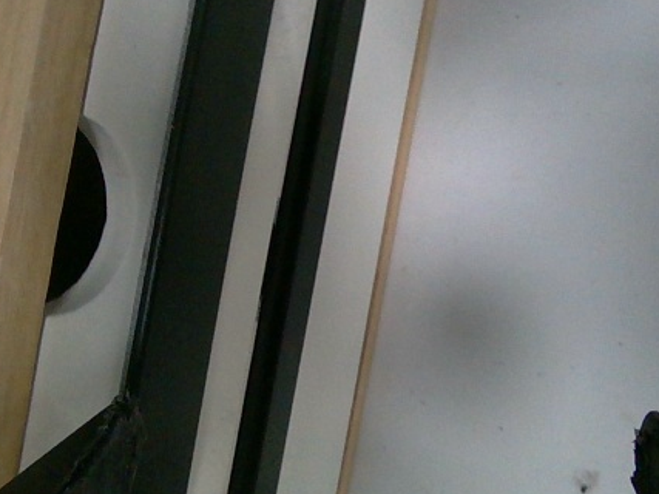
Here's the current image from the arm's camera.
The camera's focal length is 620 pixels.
Relative to my fingers, the handle near (294, 283) is on my left.
The axial distance from the jaws to the handle near (294, 283) is 4.9 cm.
